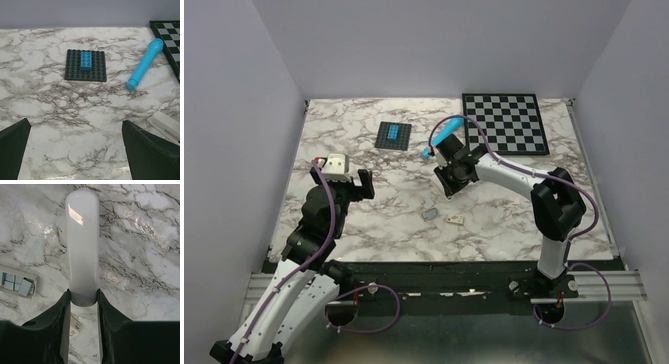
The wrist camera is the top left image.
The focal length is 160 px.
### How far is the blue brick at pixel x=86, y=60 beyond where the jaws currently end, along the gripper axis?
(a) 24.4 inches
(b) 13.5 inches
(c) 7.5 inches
(b) 13.5 inches

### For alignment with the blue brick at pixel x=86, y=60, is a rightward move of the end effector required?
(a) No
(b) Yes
(b) Yes

